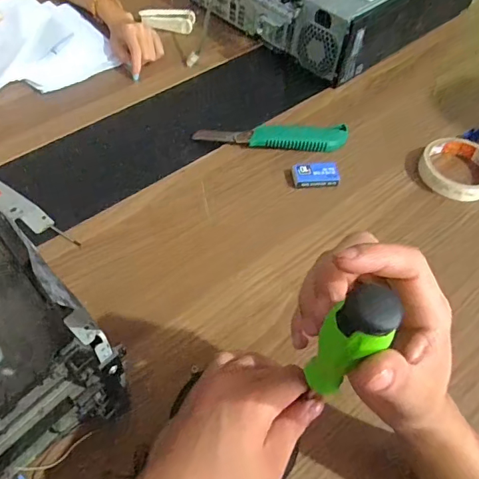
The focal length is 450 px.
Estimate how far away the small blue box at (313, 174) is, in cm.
55.7
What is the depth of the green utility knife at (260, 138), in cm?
59.2
